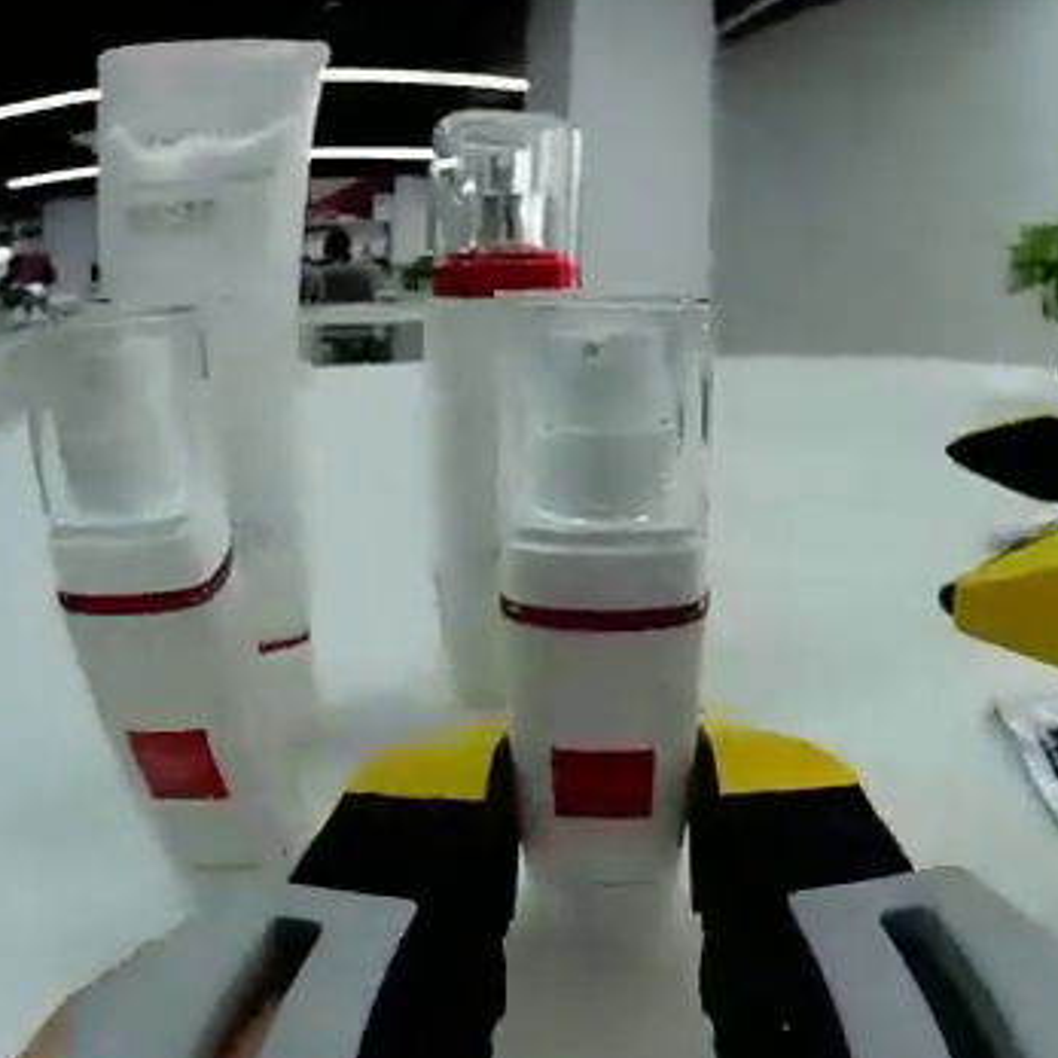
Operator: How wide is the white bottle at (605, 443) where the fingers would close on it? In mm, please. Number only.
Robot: 26
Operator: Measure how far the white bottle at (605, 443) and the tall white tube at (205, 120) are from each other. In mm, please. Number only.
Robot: 125
